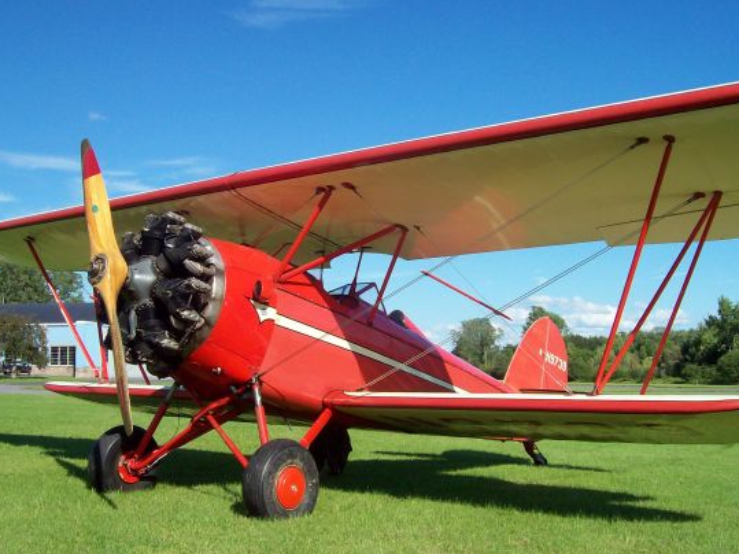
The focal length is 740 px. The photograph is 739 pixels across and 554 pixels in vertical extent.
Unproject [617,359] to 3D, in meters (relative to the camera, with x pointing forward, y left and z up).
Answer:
(6.36, -2.13, -0.71)

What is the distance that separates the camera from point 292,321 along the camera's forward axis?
257 inches

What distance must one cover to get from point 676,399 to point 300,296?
10.7 ft

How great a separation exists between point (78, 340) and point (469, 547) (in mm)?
5877

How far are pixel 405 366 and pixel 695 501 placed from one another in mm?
3055

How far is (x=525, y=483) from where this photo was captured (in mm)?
8046

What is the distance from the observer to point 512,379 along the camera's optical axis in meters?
10.3

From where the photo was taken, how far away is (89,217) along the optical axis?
565 cm

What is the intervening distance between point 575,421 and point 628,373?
171 feet

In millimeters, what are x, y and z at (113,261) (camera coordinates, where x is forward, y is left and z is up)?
(5439, 1907, 117)

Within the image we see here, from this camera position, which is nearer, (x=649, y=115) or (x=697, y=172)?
(x=649, y=115)

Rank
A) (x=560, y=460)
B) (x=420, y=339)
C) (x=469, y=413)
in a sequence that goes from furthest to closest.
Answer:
(x=560, y=460), (x=420, y=339), (x=469, y=413)

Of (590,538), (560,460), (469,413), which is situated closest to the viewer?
(590,538)

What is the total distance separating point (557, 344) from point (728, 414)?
621 centimetres

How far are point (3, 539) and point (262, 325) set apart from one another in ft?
8.14

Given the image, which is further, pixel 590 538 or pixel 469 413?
pixel 469 413

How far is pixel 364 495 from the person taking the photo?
6.85m

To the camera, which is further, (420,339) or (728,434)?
(420,339)

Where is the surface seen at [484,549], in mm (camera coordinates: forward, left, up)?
(4738, -745, -1762)

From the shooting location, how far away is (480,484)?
26.0 feet

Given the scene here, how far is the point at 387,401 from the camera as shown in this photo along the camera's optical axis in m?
6.45

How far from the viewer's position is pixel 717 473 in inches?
357

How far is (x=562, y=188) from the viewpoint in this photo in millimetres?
6755
